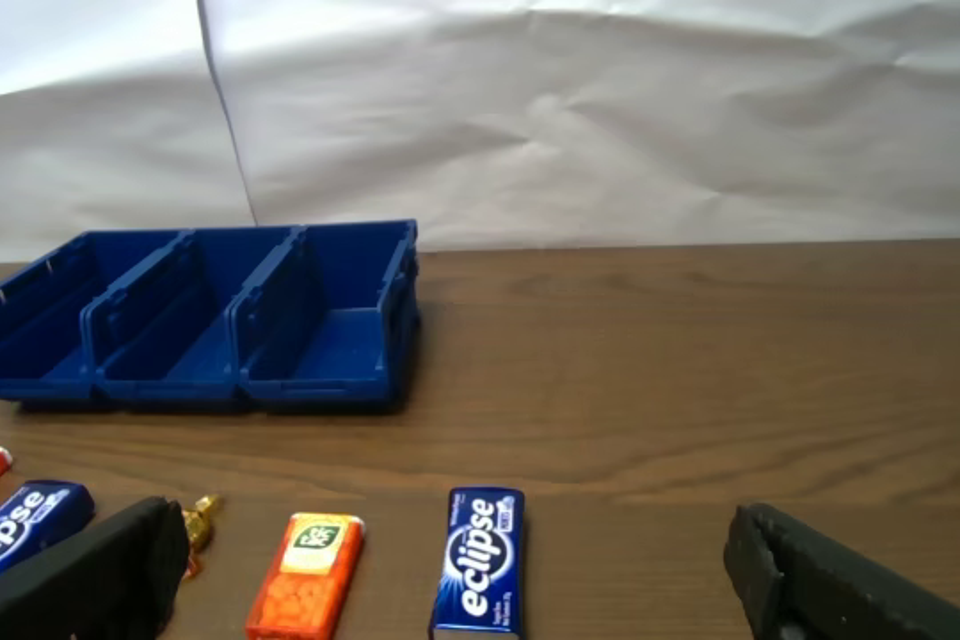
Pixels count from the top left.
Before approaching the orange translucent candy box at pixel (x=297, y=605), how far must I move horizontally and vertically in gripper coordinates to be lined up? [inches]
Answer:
left 2.9 in / down 6.1 in
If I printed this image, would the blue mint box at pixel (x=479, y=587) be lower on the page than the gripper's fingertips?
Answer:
yes
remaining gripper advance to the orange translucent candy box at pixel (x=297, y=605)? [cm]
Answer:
9.1 cm
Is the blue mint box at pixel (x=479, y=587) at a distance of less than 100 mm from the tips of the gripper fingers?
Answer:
no
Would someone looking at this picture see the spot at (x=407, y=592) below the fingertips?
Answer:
yes
